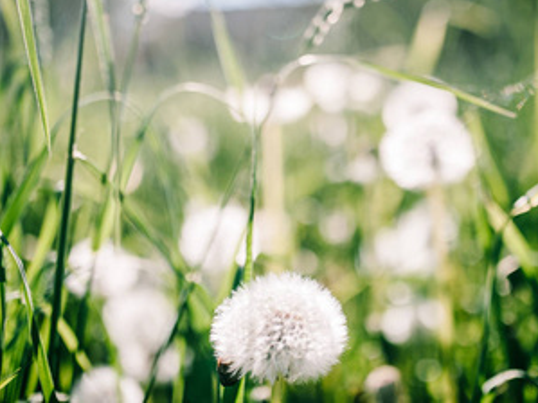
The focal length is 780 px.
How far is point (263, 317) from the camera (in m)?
0.22
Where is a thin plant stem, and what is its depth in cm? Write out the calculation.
Location: (251, 209)
Endpoints: (247, 281), (256, 128)
Size in the image = √((256 - 247)² + (281 - 128)²) = 153 px
Real size ≈ 4.5 cm
Depth = focal length × real size / size in the image = 780 × 4.5 / 153 = 22.9 cm
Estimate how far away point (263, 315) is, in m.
0.22
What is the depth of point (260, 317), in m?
0.21
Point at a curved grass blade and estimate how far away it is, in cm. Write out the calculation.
Location: (393, 76)
Endpoints: (288, 63), (515, 114)
Size in the image = √((515 - 288)² + (114 - 63)²) = 233 px
Real size ≈ 7.5 cm
Depth = focal length × real size / size in the image = 780 × 7.5 / 233 = 25.1 cm
